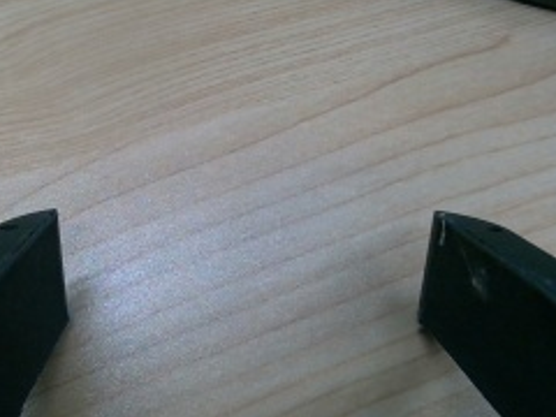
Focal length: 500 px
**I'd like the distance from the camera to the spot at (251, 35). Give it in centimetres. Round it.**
15 cm or so.

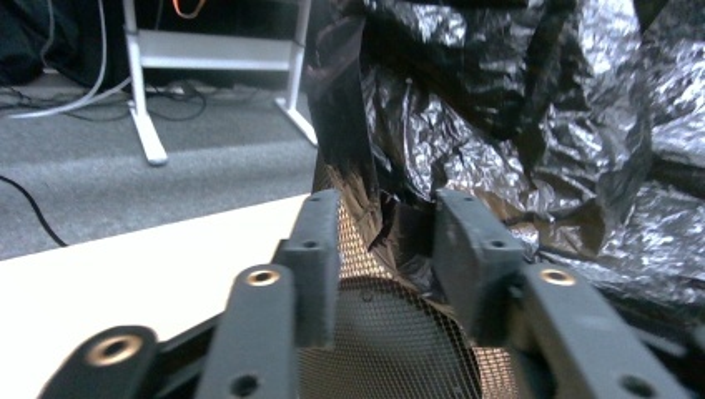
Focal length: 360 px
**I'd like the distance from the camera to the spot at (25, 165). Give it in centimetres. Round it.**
124 cm or so.

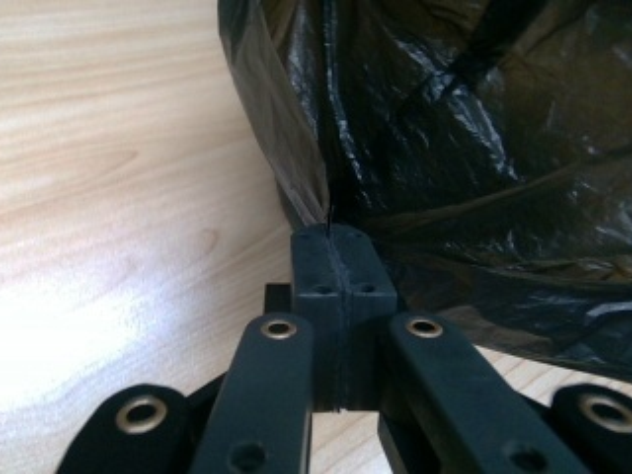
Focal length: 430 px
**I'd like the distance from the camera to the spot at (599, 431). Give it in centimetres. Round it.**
6 cm or so.

